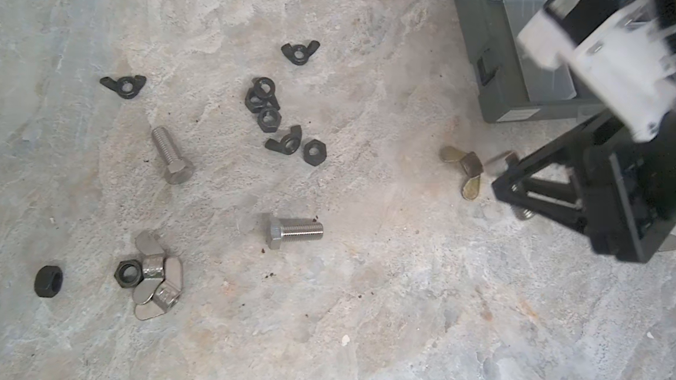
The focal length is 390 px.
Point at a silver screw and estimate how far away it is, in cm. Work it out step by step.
Position in the image: (285, 229)
Endpoints: (267, 231), (321, 237)
Apparent size = sqrt((321 - 267)^2 + (237 - 231)^2) = 54 px
True size ≈ 5.0 cm
Distance = focal length * true size / apparent size = 390 * 5.0 / 54 = 36.1 cm
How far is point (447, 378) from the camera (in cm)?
34.4
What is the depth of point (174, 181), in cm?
34.9
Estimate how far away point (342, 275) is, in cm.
35.3
